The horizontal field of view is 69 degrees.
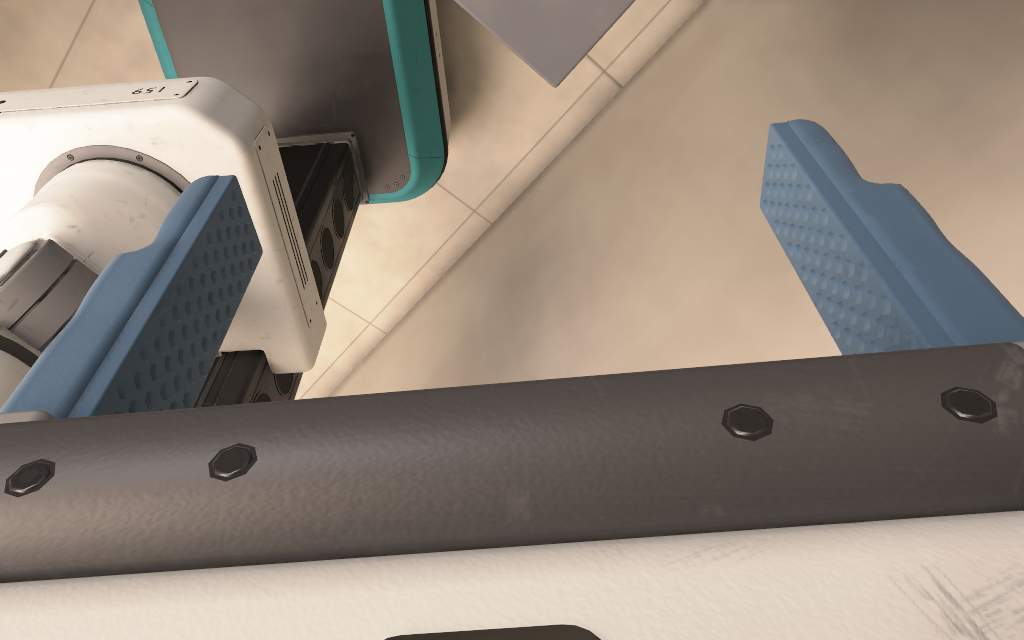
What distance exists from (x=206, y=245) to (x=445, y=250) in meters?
1.553

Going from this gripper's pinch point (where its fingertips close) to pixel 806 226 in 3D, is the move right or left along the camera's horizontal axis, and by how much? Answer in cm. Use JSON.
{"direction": "right", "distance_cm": 5.6}

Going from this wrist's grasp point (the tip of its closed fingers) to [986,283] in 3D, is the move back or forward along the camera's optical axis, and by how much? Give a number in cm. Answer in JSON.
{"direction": "back", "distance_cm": 5.7}

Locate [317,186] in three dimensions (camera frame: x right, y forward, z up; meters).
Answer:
(-0.286, 1.098, 0.196)

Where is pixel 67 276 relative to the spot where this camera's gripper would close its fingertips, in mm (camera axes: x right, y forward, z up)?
(-317, 374, 3)

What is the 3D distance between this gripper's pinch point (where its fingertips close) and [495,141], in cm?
141.2

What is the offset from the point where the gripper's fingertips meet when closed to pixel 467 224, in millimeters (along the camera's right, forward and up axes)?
(-96, 1484, 182)

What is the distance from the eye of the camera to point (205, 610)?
2.37 inches

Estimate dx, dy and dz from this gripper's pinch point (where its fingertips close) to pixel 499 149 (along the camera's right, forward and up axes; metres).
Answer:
(-0.024, 1.381, 0.324)

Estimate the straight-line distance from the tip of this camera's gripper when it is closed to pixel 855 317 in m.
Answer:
0.076

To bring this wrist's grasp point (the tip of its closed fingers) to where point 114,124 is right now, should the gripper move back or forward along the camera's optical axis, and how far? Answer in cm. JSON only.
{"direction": "forward", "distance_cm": 47.1}

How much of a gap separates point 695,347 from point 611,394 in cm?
78.8

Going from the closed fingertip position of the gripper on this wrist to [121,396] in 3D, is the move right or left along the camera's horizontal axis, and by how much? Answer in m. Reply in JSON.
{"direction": "left", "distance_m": 0.055}

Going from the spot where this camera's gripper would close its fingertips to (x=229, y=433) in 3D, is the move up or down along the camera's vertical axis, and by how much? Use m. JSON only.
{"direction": "down", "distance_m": 0.040}

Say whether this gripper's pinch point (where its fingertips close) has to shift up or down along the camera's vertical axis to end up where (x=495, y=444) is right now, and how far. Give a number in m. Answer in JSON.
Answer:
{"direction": "down", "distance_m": 0.040}

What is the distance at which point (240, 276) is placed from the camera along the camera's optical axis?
155mm

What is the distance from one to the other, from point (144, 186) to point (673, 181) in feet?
2.359

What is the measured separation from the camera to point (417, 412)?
3.03 inches

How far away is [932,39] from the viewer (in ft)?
2.640

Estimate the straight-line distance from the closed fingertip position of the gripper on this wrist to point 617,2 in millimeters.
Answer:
221
